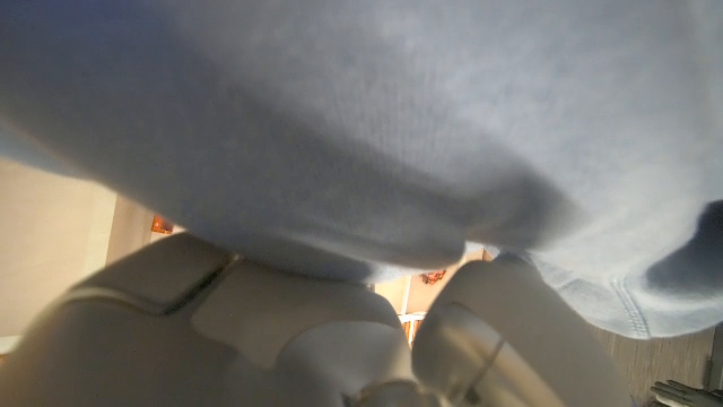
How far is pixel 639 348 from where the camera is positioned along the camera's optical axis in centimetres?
144.4

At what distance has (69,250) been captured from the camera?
288 millimetres

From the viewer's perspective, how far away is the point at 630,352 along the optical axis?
1472 mm

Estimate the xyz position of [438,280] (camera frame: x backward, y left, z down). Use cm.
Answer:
(-60.2, -19.8, 15.8)

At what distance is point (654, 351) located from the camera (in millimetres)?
1395

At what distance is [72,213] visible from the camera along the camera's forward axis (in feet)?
0.940

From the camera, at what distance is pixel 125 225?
0.311m

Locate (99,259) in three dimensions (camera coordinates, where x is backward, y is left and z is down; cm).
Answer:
(-30.2, 31.0, 5.5)

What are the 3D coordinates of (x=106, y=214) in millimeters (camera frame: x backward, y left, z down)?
(-301, 301, 5)

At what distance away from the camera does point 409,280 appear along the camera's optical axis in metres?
0.551

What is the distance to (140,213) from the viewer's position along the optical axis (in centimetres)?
31.7

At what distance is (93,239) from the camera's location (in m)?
0.297
